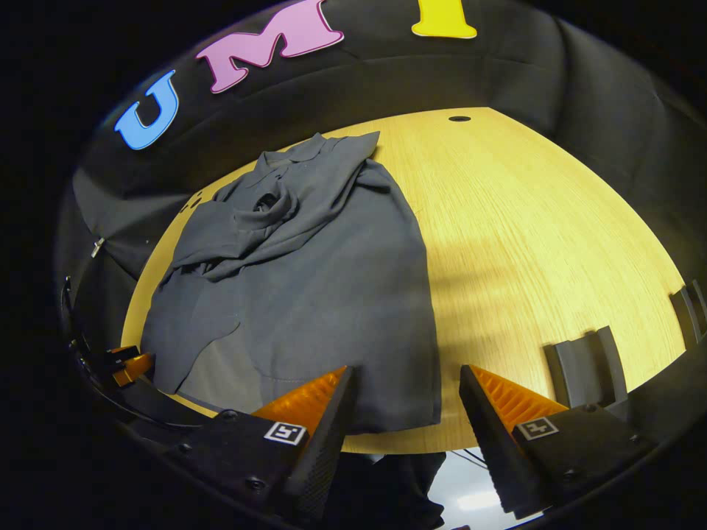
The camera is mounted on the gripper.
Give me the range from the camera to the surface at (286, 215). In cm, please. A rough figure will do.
29 cm

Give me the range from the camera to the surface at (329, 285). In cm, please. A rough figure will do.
23 cm

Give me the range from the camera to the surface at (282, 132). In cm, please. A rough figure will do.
58 cm

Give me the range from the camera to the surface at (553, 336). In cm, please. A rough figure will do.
12 cm

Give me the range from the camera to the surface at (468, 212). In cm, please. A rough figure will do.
23 cm

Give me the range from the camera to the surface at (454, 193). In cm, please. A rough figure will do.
26 cm

